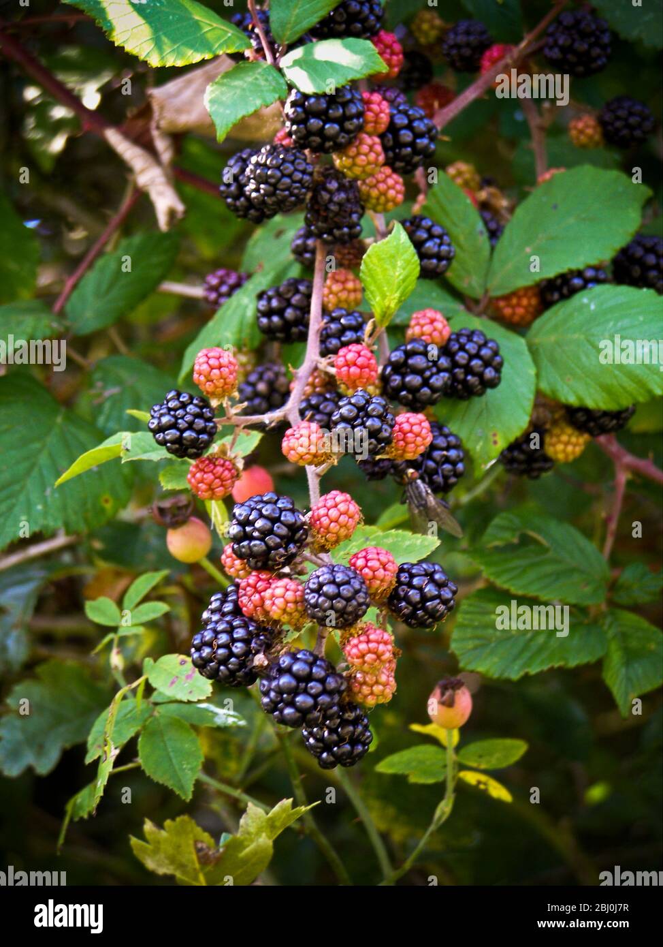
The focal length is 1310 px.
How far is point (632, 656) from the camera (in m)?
0.339
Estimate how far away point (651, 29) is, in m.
0.375
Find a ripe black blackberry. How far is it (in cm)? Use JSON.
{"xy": [301, 689], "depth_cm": 25.0}
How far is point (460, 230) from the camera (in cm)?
33.9
